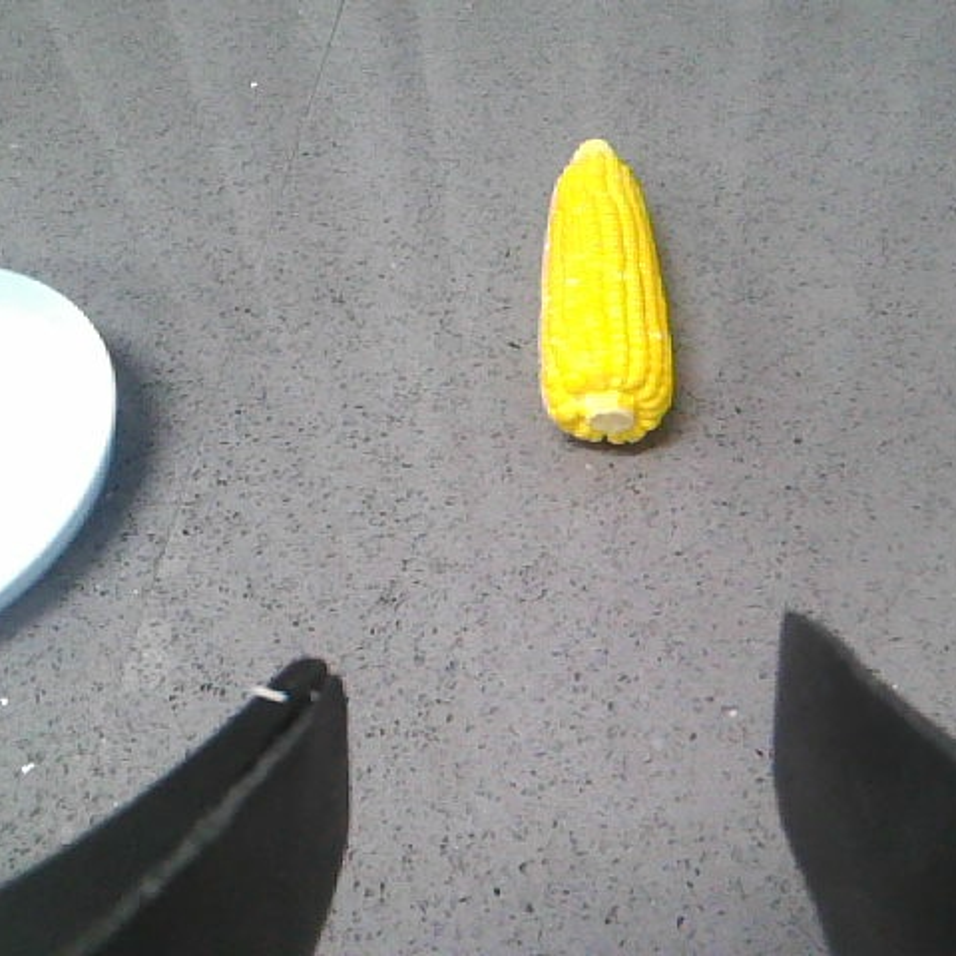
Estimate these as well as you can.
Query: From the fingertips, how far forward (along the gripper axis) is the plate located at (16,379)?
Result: Roughly 29.2 centimeters
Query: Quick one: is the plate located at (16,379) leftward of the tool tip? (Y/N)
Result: Y
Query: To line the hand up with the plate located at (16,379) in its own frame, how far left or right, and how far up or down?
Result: Left 22.3 centimeters; down 4.3 centimeters
